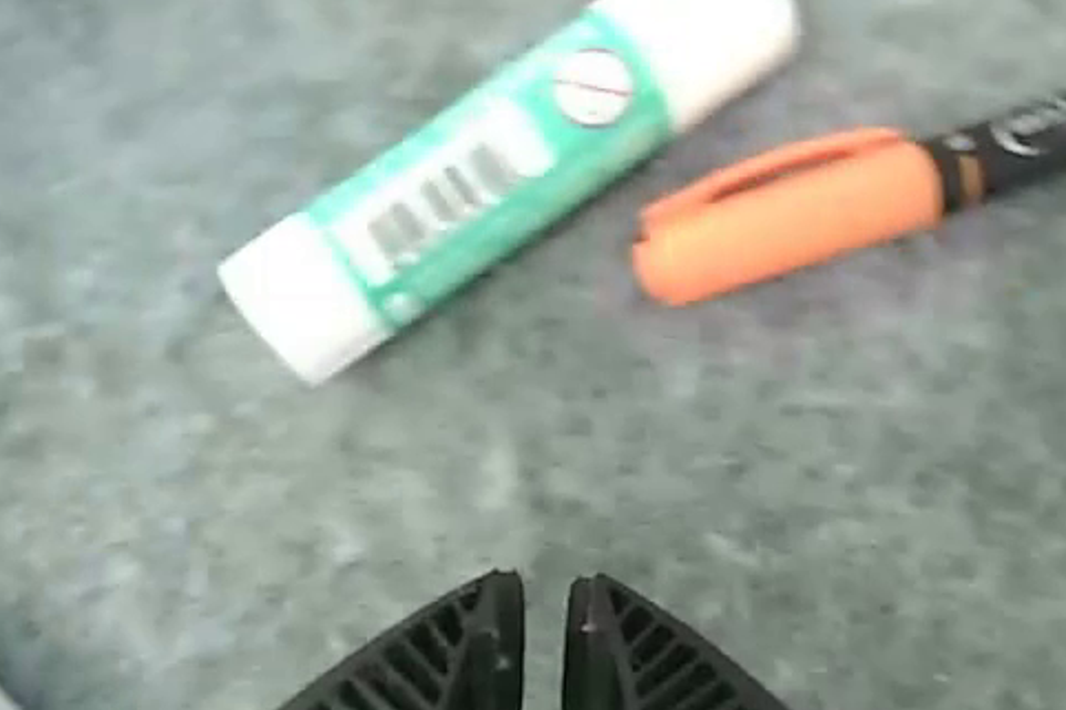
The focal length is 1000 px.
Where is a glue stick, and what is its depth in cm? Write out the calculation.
Pixel: (514, 144)
Opposite edges: (474, 89), (563, 216)
Apparent size = √((563 - 474)² + (216 - 89)²) = 155 px
Actual size ≈ 1.9 cm
Depth = focal length · actual size / apparent size = 1000 · 1.9 / 155 = 12.3 cm
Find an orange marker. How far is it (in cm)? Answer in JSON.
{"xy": [799, 209], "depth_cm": 13.2}
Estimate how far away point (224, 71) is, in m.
0.15
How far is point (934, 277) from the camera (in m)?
0.14
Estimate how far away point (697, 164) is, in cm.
14.4
